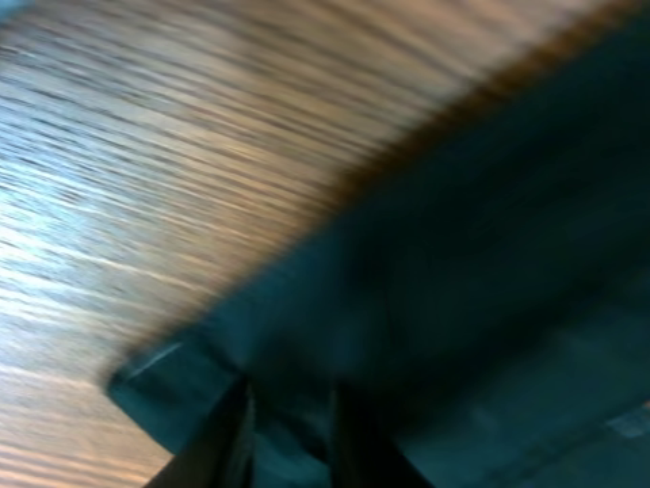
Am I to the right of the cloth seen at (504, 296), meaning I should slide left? No.
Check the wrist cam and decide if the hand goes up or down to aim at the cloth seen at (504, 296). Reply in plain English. Go up to aim at the cloth seen at (504, 296).
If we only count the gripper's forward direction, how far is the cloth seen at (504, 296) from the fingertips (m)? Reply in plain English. 0.007 m more.
